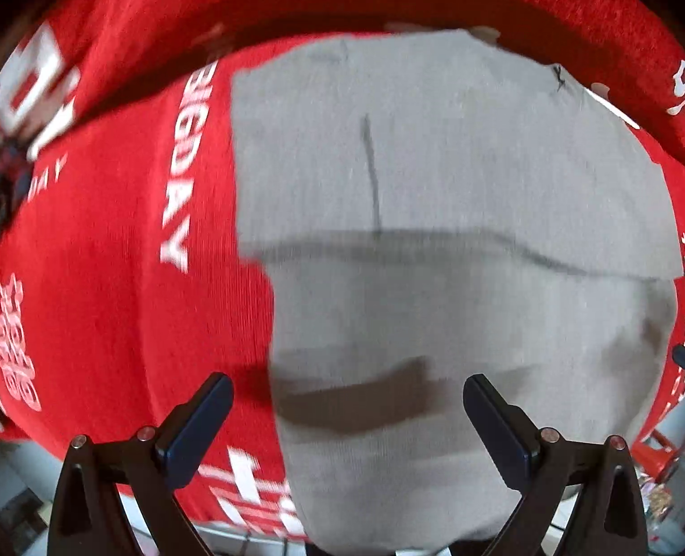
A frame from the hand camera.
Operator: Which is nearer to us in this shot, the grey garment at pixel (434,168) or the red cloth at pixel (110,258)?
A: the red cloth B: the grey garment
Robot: B
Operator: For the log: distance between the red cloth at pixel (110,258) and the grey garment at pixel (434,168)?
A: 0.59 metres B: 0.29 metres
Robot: B
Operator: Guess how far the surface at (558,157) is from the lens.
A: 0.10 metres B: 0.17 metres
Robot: B
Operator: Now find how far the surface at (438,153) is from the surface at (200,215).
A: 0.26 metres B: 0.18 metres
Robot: B
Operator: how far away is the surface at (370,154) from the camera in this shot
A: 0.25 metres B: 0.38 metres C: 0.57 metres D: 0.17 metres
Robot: D
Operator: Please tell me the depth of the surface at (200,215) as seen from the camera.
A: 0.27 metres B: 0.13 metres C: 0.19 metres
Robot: C
